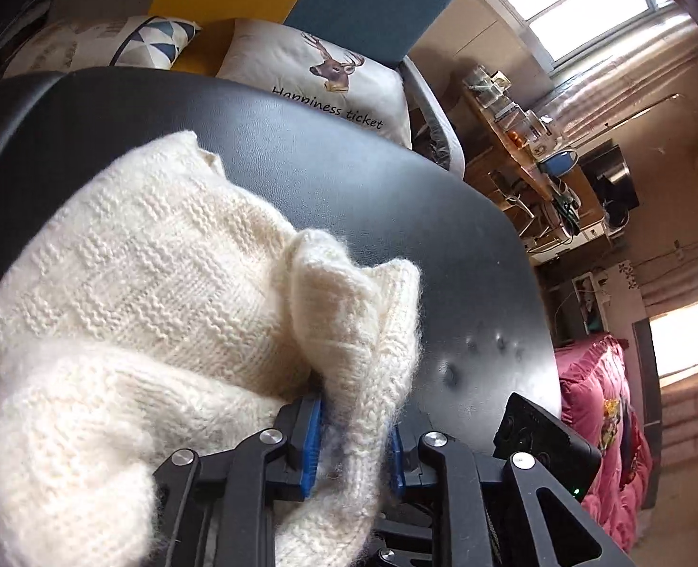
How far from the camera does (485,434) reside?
0.954ft

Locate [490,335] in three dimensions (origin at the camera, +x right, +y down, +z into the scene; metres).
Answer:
(0.193, 0.068, 0.363)

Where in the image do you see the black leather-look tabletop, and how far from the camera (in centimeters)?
(401, 199), 35.5 centimeters

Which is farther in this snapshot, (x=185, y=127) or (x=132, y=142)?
(x=185, y=127)

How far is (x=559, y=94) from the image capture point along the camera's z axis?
0.94 metres

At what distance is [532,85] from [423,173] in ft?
4.28

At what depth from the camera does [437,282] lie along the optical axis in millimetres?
333

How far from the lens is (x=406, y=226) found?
0.34 m

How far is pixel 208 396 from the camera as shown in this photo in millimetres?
105

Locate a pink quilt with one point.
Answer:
(600, 427)

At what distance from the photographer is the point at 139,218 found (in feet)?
0.40

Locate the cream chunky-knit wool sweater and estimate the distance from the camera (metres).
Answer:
(153,293), 0.113 metres

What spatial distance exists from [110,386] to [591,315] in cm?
277.9

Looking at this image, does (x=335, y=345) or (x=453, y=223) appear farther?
(x=453, y=223)

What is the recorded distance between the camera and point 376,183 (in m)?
0.34

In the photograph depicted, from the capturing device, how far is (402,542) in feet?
0.39

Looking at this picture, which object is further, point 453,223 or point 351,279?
point 453,223

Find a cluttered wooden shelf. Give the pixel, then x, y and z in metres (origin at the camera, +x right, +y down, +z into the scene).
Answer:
(535, 146), at (0.885, -0.678, 1.089)

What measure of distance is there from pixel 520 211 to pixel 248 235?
140.4 cm

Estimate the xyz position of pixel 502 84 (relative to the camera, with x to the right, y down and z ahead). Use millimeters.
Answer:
(674, -906, 953)

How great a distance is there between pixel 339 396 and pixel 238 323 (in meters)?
0.06
